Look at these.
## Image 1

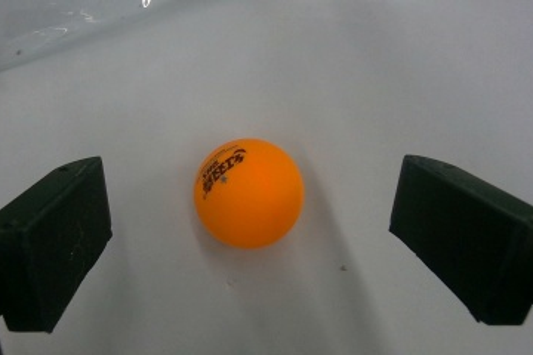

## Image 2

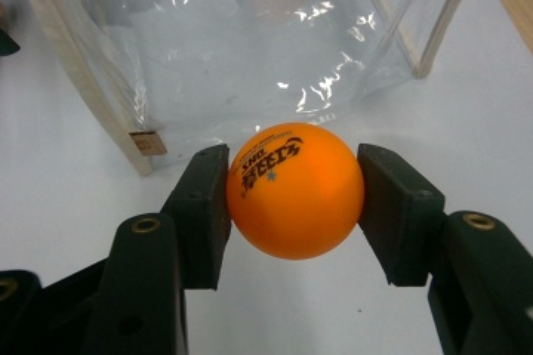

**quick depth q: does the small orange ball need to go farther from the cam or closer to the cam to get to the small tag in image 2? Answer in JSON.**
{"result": "farther"}

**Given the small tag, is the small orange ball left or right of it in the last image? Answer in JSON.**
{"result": "right"}

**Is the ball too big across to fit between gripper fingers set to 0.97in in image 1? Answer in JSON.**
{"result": true}

